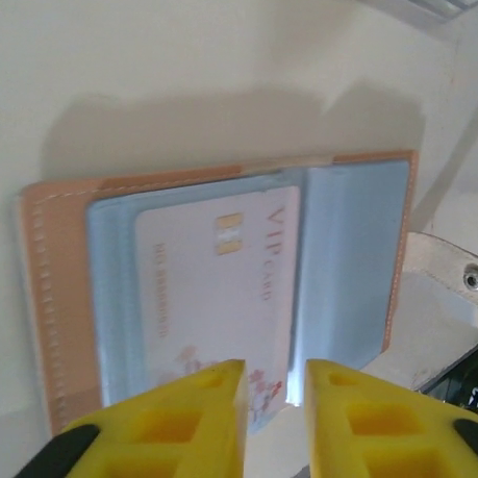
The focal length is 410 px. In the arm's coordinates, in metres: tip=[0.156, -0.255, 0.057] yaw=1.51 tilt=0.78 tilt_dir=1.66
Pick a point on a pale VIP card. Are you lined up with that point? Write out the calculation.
Pale VIP card: at (217, 291)
Going straight down, the gripper lands at: (199, 327)
Offset right in the picture ≈ 0.007 m
Offset up in the picture ≈ 0.009 m
Picture right, in the arm's axes = (cos(yaw), sin(yaw)) = (cos(1.51), sin(1.51)) = (0.061, 0.998)
Picture up, in the arm's axes = (-sin(yaw), cos(yaw)) = (-0.998, 0.061)
Move = offset right × picture right + offset up × picture up = 0.007 × (0.061, 0.998) + 0.009 × (-0.998, 0.061) = (-0.009, 0.008) m
Target = tip + move = (0.156, -0.255) + (-0.009, 0.008) = (0.147, -0.247) m
Distance to move = √((-0.009)² + 0.008²) = 0.012 m
Lined up (within 0.02 m)? 0.012 < 0.02, so yes
